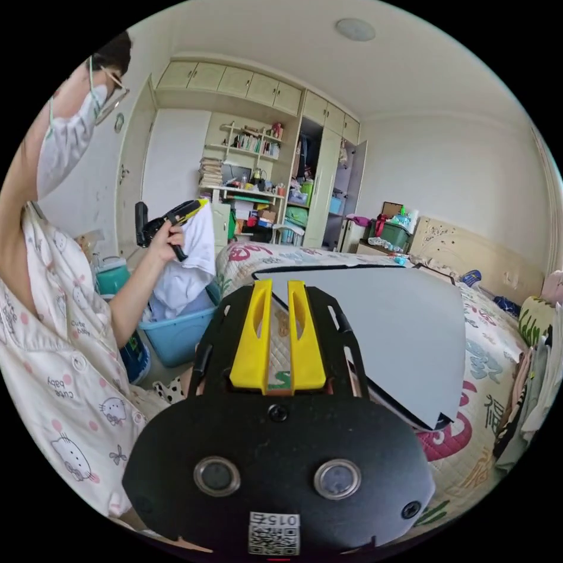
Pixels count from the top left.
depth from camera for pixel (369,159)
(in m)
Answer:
2.306
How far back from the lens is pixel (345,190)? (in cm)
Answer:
292.0
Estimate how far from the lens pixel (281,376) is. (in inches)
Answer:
10.6
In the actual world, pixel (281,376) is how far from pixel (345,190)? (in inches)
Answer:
140.0
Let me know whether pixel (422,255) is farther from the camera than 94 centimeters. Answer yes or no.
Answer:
Yes
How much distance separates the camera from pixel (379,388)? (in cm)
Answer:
15.6
